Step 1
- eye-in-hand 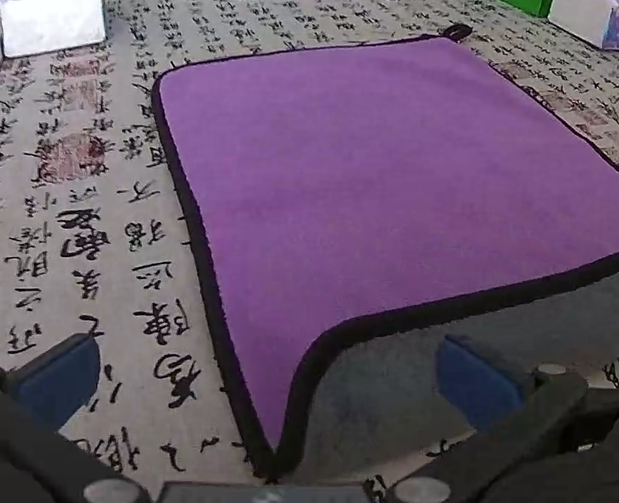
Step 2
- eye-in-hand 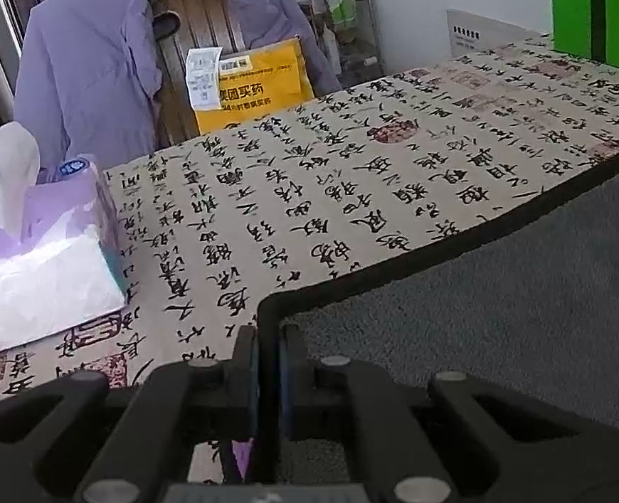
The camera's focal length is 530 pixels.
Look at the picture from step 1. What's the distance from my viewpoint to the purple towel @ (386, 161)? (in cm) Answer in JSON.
{"estimate_cm": 31.6}
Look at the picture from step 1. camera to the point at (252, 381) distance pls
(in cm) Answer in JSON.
{"estimate_cm": 20.0}
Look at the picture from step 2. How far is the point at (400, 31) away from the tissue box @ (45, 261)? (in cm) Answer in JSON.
{"estimate_cm": 177.9}
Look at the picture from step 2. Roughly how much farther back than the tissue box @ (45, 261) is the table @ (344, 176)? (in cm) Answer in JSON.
{"estimate_cm": 12.1}
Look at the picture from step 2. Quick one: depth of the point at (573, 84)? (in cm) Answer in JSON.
{"estimate_cm": 46.9}
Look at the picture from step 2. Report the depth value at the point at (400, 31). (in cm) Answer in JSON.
{"estimate_cm": 179.8}
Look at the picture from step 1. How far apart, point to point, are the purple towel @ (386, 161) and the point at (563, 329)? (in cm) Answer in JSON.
{"estimate_cm": 15.7}
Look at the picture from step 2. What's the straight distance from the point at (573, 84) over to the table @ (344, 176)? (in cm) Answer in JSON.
{"estimate_cm": 26.9}
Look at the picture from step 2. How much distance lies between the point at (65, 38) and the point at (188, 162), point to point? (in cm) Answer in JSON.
{"estimate_cm": 50.0}
